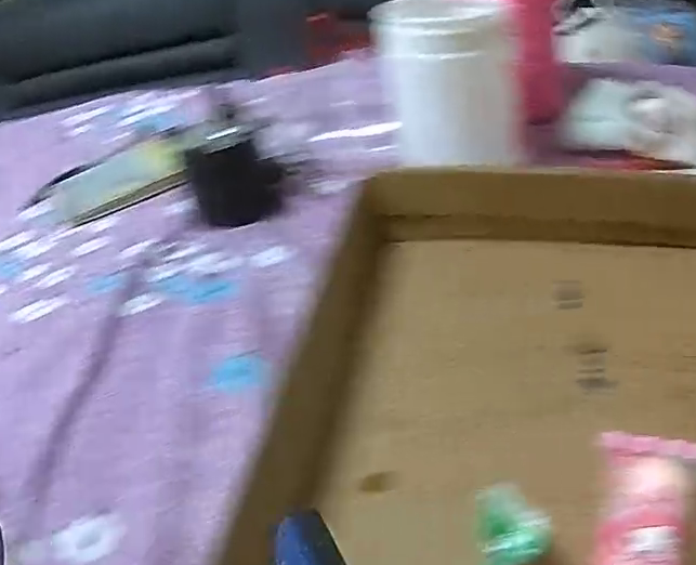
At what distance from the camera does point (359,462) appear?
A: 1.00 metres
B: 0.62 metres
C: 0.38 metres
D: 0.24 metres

D

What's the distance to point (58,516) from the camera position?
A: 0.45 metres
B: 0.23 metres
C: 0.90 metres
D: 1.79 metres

B

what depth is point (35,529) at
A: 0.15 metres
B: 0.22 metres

B

